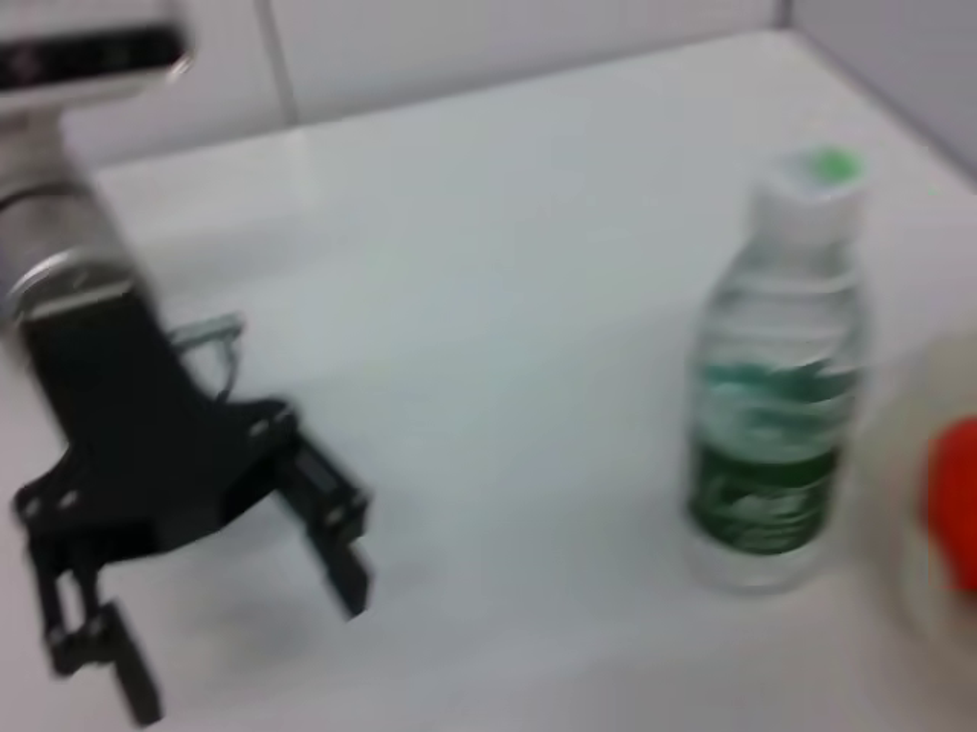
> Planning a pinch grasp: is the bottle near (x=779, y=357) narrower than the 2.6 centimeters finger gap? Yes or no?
No
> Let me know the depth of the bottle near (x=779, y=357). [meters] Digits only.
0.299
